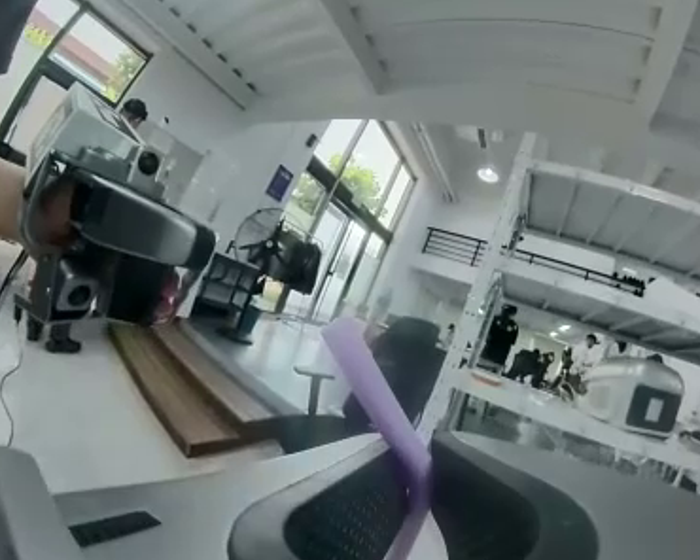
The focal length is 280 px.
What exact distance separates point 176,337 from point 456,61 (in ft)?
11.525

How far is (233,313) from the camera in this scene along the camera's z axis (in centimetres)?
434.8

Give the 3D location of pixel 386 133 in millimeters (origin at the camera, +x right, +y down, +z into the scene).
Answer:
(729, -3423, 6280)

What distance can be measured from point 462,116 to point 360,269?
5.014m

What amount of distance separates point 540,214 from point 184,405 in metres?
2.521

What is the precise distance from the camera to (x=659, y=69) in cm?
75.1

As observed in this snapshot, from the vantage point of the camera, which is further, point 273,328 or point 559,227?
point 273,328

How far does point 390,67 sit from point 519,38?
1165mm

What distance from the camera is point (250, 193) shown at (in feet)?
13.672

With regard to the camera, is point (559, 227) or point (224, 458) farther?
point (224, 458)

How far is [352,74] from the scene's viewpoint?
2.528 metres

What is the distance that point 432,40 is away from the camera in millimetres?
1722

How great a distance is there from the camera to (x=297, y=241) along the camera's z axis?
4779mm

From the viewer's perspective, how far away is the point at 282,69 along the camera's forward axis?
2.883 metres

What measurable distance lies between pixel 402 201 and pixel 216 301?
194.26 inches

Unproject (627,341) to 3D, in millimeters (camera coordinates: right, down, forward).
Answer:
(1320, 310, 955)

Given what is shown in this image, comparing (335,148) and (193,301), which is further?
(335,148)

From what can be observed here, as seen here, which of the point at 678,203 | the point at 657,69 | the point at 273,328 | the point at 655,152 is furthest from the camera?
the point at 273,328

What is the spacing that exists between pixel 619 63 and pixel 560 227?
121.1 cm

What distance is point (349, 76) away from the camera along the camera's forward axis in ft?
8.457

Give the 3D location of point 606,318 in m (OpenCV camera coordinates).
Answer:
(1.083, 0.171, 0.904)

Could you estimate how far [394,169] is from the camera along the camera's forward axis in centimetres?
685.5

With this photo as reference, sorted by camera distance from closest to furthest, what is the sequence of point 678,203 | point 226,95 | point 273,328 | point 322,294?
1. point 678,203
2. point 226,95
3. point 273,328
4. point 322,294
